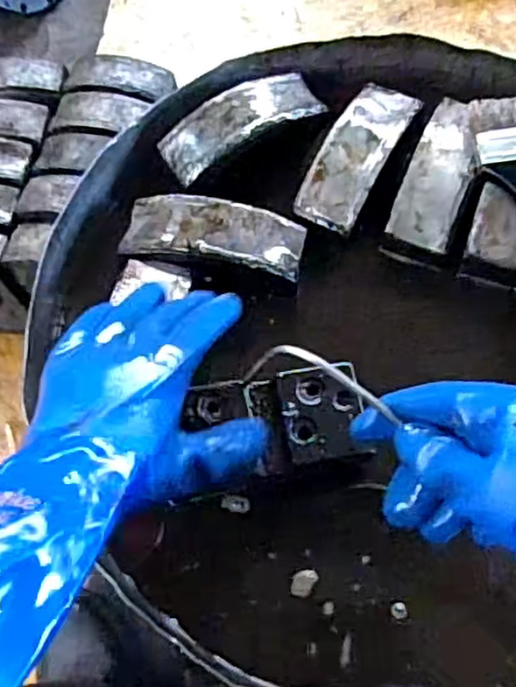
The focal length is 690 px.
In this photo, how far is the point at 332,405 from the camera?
51.9 cm

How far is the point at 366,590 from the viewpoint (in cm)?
51.7

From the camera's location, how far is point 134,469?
0.38 m

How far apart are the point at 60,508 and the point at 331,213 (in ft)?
1.20

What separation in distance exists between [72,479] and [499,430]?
21.6 cm

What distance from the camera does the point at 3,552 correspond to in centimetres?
31.9

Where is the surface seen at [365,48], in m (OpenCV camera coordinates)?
(0.107, -0.293, 0.663)

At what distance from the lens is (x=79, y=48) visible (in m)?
1.22

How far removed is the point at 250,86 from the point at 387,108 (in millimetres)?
131

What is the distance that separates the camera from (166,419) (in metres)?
0.40

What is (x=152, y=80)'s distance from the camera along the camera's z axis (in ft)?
3.19

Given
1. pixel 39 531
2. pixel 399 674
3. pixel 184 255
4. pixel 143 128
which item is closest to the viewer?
pixel 39 531

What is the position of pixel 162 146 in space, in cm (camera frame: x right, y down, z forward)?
(-8.9, -18.4, 63.4)

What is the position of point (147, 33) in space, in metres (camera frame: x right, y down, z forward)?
(-0.202, -0.568, 1.235)

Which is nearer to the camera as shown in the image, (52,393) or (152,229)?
(52,393)

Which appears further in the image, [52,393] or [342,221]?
[342,221]

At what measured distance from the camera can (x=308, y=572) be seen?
520 mm

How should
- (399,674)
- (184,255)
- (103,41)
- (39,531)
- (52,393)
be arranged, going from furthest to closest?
(103,41)
(184,255)
(399,674)
(52,393)
(39,531)

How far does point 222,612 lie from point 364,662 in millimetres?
109

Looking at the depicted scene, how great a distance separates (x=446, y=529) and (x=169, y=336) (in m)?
0.20

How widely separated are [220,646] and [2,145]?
72.8 cm

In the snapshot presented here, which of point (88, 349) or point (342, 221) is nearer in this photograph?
point (88, 349)

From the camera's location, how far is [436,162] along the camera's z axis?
0.59 metres
